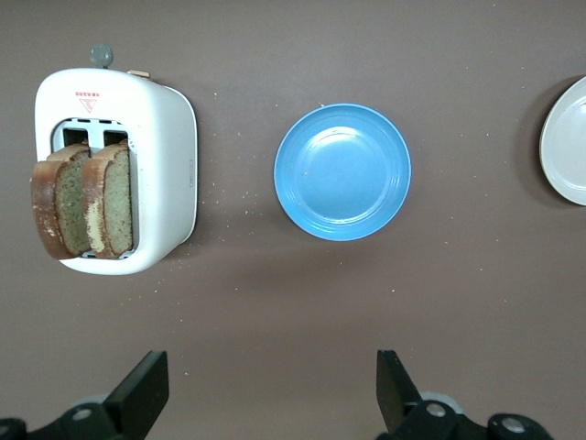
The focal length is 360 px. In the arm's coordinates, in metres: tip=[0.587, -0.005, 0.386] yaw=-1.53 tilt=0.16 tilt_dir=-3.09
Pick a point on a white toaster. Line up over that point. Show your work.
White toaster: pixel (101, 105)
Spot straight below the gripper: (288, 203)
Error right in the picture ≈ -0.185 m
Error up in the picture ≈ 0.132 m
Picture right, in the arm's axes = (cos(yaw), sin(yaw)) = (cos(-1.53), sin(-1.53)) = (0.041, -0.999)
Picture up, in the arm's axes = (-sin(yaw), cos(yaw)) = (0.999, 0.041)
Move = error right × picture right + error up × picture up = -0.185 × (0.041, -0.999) + 0.132 × (0.999, 0.041) = (0.124, 0.190) m
New position = tip + move = (0.587, -0.005) + (0.124, 0.190) = (0.711, 0.185) m
Length of the move = √(0.124² + 0.190²) = 0.227 m
Lined up already (within 0.02 m)? 0.227 ≥ 0.02, so no
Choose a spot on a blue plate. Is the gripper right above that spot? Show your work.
Blue plate: pixel (342, 164)
Spot straight below the gripper: (288, 203)
Error right in the picture ≈ 0.081 m
Error up in the picture ≈ 0.055 m
Picture right, in the arm's axes = (cos(yaw), sin(yaw)) = (cos(-1.53), sin(-1.53)) = (0.041, -0.999)
Picture up, in the arm's axes = (-sin(yaw), cos(yaw)) = (0.999, 0.041)
Move = error right × picture right + error up × picture up = 0.081 × (0.041, -0.999) + 0.055 × (0.999, 0.041) = (0.058, -0.079) m
New position = tip + move = (0.587, -0.005) + (0.058, -0.079) = (0.645, -0.084) m
Length of the move = √(0.058² + (-0.079)²) = 0.098 m
Lined up (within 0.02 m)? 0.098 ≥ 0.02, so no
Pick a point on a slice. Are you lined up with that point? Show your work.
Slice: pixel (56, 182)
Spot straight below the gripper: (288, 203)
Error right in the picture ≈ -0.204 m
Error up in the picture ≈ 0.062 m
Picture right, in the arm's axes = (cos(yaw), sin(yaw)) = (cos(-1.53), sin(-1.53)) = (0.041, -0.999)
Picture up, in the arm's axes = (-sin(yaw), cos(yaw)) = (0.999, 0.041)
Move = error right × picture right + error up × picture up = -0.204 × (0.041, -0.999) + 0.062 × (0.999, 0.041) = (0.054, 0.206) m
New position = tip + move = (0.587, -0.005) + (0.054, 0.206) = (0.641, 0.201) m
Length of the move = √(0.054² + 0.206²) = 0.213 m
Lined up (within 0.02 m)? 0.213 ≥ 0.02, so no
